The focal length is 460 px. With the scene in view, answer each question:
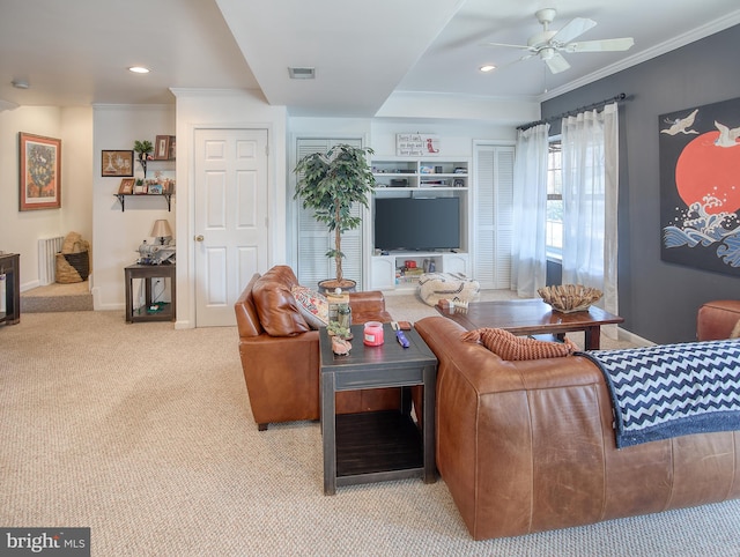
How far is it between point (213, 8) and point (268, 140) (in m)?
1.90

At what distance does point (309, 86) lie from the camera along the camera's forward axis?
3982 millimetres

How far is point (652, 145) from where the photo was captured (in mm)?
3898

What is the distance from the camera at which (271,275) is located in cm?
313

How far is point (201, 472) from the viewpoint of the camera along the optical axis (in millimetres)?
2186

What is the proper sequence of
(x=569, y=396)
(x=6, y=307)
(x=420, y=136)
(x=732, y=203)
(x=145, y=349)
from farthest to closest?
1. (x=420, y=136)
2. (x=6, y=307)
3. (x=145, y=349)
4. (x=732, y=203)
5. (x=569, y=396)

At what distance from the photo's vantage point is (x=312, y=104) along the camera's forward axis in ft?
15.5

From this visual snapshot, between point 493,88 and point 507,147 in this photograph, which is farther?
point 507,147

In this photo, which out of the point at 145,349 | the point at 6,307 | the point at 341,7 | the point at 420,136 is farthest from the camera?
the point at 420,136

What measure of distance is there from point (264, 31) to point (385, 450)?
8.03ft

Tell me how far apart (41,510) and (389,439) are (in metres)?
1.51

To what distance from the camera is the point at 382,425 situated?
2.38m

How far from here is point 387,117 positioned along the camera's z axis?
5562mm

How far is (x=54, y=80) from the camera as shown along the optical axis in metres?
4.27

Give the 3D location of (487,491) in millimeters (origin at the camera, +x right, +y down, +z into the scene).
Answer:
(405, 735, 1580)

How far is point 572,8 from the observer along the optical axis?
307 centimetres

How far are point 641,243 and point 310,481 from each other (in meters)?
3.57

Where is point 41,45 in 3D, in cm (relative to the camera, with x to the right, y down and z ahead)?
(-243, -172, 339)

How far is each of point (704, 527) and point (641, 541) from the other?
30cm

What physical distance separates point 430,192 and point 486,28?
3139 millimetres

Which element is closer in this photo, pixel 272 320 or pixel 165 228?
pixel 272 320

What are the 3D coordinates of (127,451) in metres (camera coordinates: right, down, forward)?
(-1.25, 0.89, 2.37)

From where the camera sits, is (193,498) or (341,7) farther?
(341,7)
